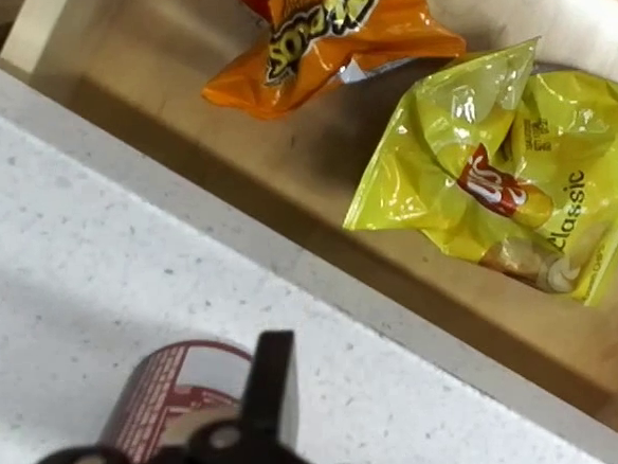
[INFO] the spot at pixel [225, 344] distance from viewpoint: 10.3in
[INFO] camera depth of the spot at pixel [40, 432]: 11.1in
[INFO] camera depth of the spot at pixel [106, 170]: 9.9in
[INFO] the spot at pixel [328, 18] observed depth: 12.6in
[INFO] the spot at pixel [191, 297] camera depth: 10.3in
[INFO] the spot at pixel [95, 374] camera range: 10.7in
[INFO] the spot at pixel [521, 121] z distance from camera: 14.4in
